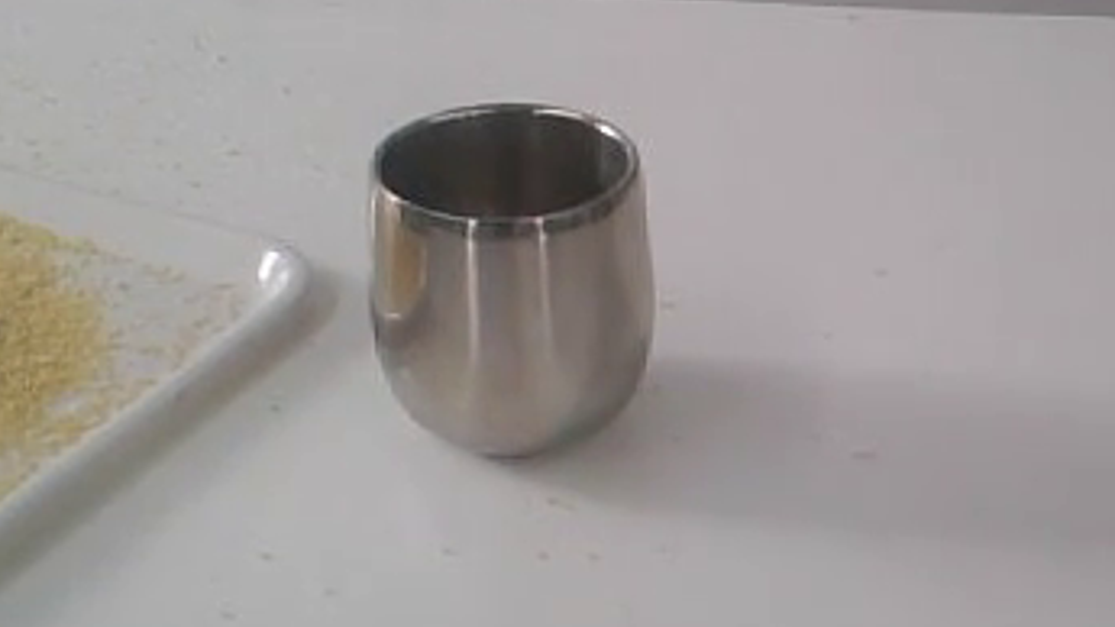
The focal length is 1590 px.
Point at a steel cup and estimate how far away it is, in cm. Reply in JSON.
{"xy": [505, 282], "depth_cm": 41.9}
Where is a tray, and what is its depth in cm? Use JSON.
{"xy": [108, 437], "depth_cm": 45.9}
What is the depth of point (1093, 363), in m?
0.503
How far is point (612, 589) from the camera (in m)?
0.415
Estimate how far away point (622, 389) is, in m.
0.468
